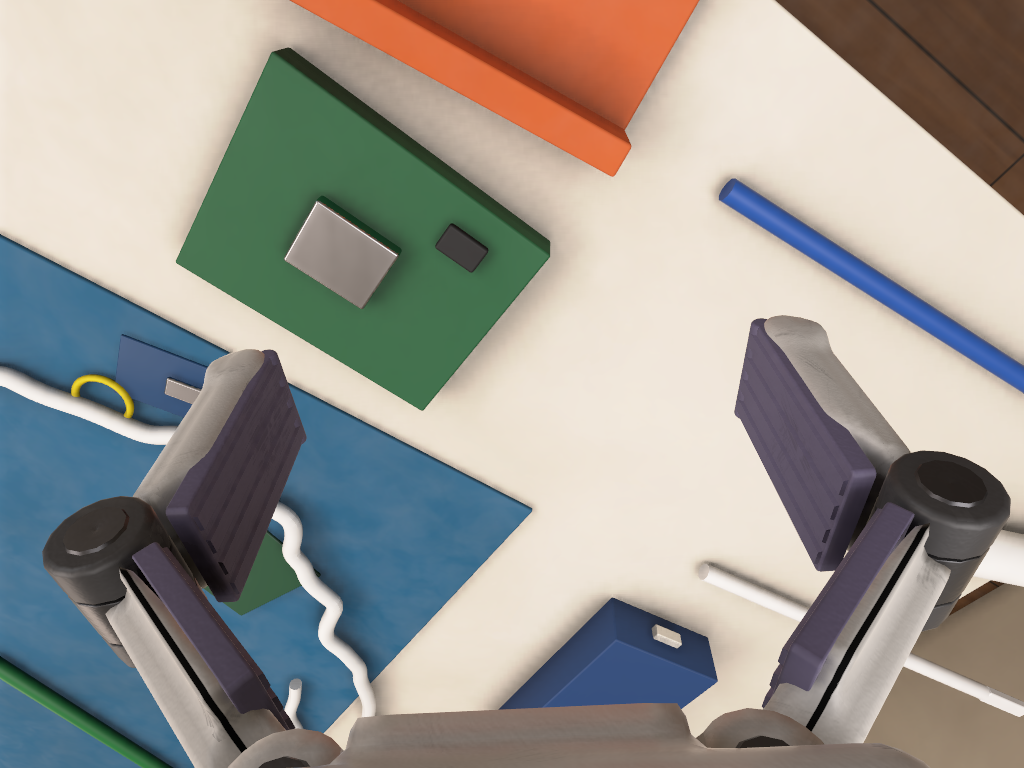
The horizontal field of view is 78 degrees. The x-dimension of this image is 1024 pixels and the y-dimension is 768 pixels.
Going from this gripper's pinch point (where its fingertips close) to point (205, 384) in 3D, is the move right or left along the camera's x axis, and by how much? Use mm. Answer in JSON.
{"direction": "left", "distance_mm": 60}

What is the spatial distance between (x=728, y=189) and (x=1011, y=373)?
25.6cm

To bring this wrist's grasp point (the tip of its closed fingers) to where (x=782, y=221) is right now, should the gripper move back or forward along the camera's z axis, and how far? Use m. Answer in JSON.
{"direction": "forward", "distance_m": 0.267}

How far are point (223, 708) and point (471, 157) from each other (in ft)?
1.25

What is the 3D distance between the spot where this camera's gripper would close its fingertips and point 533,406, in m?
0.38

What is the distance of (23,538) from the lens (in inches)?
24.67

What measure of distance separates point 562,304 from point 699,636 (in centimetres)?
40.3

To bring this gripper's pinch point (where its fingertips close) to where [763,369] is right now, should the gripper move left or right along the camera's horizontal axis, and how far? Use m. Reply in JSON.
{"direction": "right", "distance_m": 0.048}

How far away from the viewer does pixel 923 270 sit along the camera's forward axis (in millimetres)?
432

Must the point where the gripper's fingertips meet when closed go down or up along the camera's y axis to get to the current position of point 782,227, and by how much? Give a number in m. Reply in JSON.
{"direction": "up", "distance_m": 0.099}

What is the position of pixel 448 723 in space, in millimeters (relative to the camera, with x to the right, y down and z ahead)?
(-6, 32, 59)

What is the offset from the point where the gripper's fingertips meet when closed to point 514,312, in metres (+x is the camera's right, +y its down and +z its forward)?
(0.001, -0.052, 0.330)

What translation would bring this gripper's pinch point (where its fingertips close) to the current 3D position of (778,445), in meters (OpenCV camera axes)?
(0.049, 0.013, -0.019)

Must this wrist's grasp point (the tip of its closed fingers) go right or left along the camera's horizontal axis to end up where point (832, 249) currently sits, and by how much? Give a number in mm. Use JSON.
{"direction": "right", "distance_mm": 209}

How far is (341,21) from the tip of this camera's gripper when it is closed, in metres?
0.27

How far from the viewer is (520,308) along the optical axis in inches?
18.28

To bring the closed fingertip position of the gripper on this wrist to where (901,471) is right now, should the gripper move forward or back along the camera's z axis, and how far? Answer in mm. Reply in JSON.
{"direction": "back", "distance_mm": 46}

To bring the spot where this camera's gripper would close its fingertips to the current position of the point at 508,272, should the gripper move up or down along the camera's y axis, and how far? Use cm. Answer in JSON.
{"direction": "up", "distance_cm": 7.3}

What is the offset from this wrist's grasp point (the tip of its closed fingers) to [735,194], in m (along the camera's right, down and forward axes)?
(0.139, -0.118, 0.260)

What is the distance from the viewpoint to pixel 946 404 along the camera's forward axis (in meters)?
0.49
